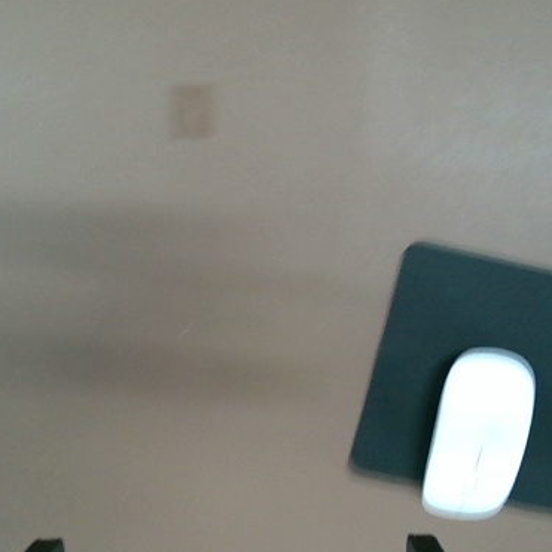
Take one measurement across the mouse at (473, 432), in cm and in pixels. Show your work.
Actual size ≈ 6.0 cm
Edge pixels: (434, 424), (526, 444)
Size in the image = √((526 - 434)² + (444 - 424)²) = 94 px
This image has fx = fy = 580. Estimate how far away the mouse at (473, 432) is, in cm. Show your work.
Depth = focal length · actual size / size in the image = 580 · 6.0 / 94 = 37.0 cm
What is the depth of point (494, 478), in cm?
37.0
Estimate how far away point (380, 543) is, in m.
0.406
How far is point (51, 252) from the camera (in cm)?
36.1
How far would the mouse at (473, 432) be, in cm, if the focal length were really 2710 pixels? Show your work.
Depth = focal length · actual size / size in the image = 2710 · 6.0 / 94 = 173.0 cm
